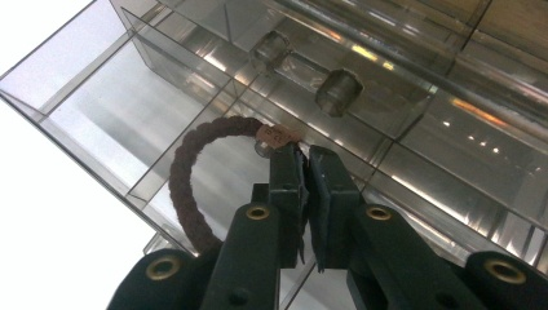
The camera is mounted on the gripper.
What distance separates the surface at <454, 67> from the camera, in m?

0.07

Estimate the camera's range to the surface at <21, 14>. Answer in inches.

8

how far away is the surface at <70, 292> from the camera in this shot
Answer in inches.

6

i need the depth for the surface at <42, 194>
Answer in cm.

16

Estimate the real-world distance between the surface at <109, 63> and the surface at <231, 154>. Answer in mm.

112

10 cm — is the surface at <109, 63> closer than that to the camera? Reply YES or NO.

NO

